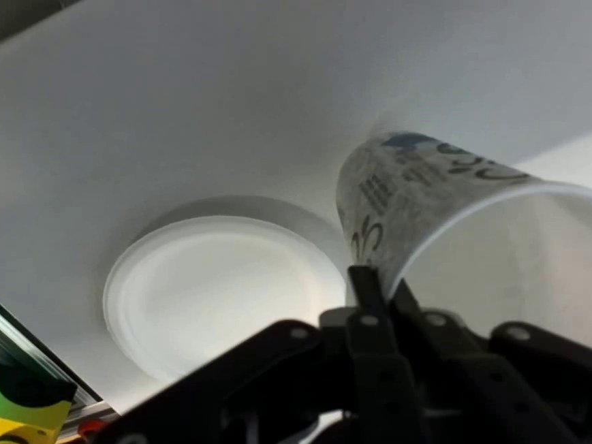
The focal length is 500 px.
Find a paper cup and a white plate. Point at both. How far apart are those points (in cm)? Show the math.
Paper cup: pixel (464, 208), depth ≈ 13.9 cm
White plate: pixel (221, 274), depth ≈ 30.7 cm
Gap across the image ≈ 9.2 cm
Depth gap = 30.7 - 13.9 = 16.8 cm
Total distance = √(gap across the image² + depth gap²) = √(9.2² + 16.8²) = 19.2 cm
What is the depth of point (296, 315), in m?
0.329
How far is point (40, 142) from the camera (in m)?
0.253
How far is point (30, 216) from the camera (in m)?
0.278
